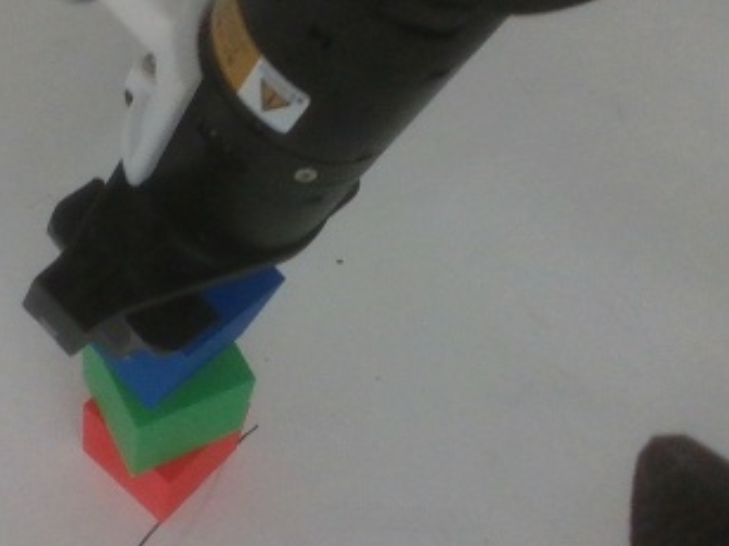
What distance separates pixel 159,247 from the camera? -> 11.8 in
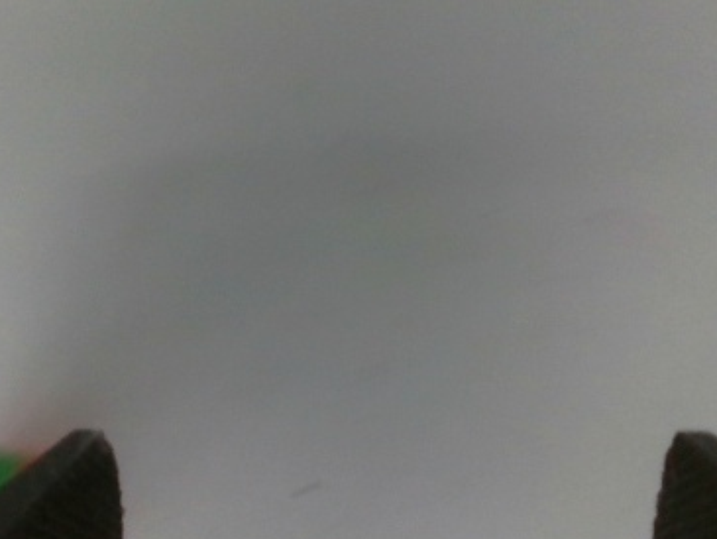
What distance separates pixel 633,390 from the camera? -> 16.3 in
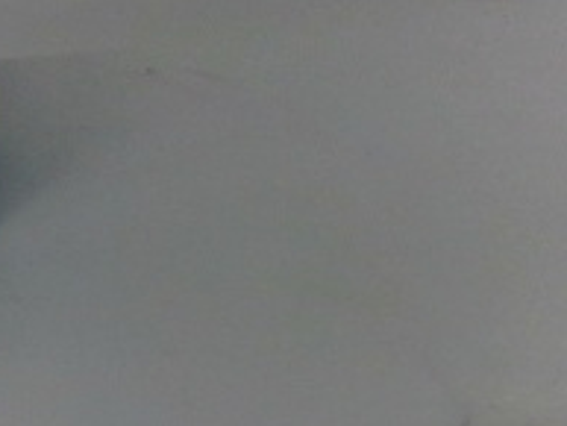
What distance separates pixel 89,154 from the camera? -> 15.8 in
